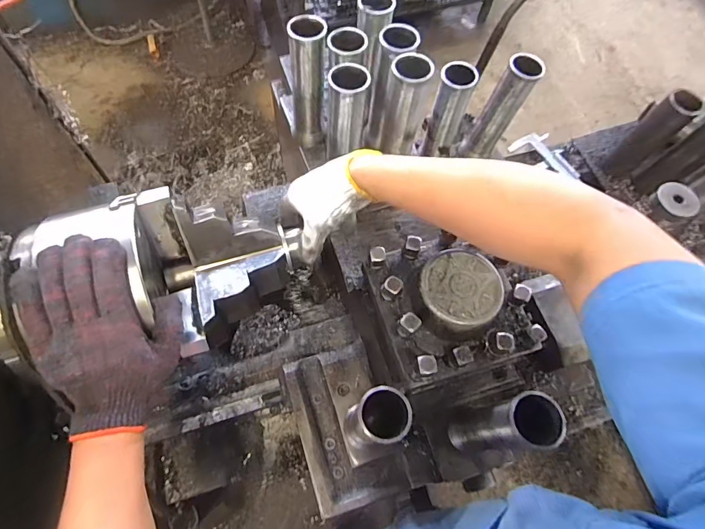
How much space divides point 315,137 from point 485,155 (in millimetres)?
299

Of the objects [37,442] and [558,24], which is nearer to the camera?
[37,442]

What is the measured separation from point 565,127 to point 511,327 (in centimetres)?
179.9

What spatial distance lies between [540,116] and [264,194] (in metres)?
1.713

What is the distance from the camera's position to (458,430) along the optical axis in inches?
20.80

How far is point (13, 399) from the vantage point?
0.437 meters

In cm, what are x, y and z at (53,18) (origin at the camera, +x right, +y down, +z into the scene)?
(-139.0, -114.0, 186.2)

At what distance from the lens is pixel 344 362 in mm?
598

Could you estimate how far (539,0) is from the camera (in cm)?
220.5

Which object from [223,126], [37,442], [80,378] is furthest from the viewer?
[223,126]

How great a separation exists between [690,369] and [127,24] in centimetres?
252.4

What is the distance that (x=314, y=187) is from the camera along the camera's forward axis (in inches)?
17.98

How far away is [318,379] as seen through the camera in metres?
0.590

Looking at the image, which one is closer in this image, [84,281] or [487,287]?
[84,281]

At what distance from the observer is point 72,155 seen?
0.782 metres

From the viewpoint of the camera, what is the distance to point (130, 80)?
1894 millimetres

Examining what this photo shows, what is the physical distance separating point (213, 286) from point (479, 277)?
0.285 metres

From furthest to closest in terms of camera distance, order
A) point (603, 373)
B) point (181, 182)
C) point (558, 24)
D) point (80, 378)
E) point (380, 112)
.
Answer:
point (558, 24), point (181, 182), point (380, 112), point (80, 378), point (603, 373)

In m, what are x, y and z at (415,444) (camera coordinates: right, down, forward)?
(0.080, 0.237, 0.555)

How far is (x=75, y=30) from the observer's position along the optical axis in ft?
6.374

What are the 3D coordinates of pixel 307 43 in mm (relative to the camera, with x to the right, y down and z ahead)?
(-60, -285, 537)

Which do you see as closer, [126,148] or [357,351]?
[357,351]

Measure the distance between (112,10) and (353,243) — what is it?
214.8cm
